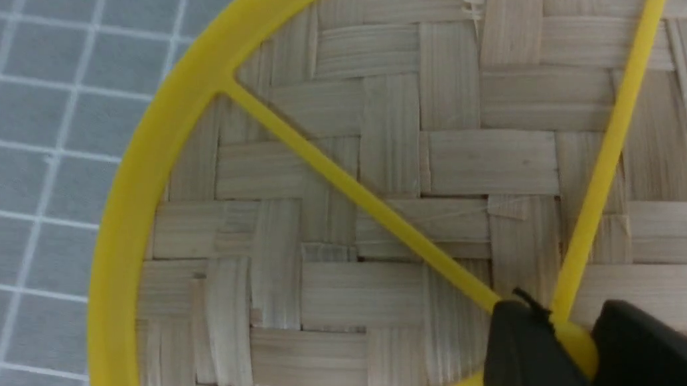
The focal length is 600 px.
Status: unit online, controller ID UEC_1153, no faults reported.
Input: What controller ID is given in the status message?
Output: The controller ID is UEC_1153.
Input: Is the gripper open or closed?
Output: The gripper looks closed around part of an object.
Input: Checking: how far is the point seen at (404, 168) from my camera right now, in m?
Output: ~0.15 metres
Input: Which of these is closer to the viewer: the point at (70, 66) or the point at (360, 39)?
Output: the point at (360, 39)
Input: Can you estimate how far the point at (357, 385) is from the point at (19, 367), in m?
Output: ~0.23 metres
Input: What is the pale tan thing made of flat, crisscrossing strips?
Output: It is a woven surface that looks like bamboo or a similar material, such as a mat or part of a basket.
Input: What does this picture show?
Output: A dark gripper is at the hub of a yellow ring with thin spokes, above a pale woven surface, with a grey surface marked by white grid lines at the left.
